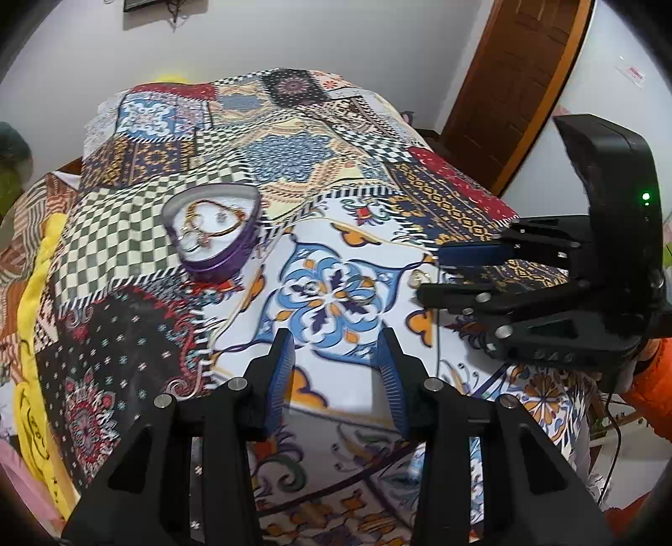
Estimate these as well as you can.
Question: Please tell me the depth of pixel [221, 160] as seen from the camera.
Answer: 31.4 cm

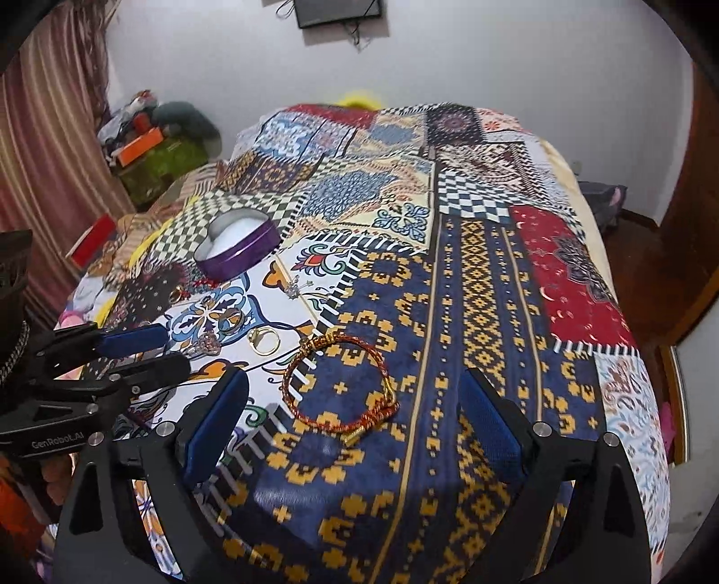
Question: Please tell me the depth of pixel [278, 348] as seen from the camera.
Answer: 16.6 cm

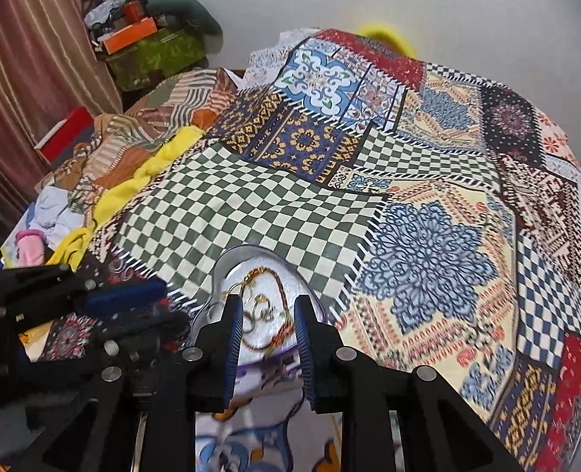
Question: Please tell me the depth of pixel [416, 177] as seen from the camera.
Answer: 29.7 cm

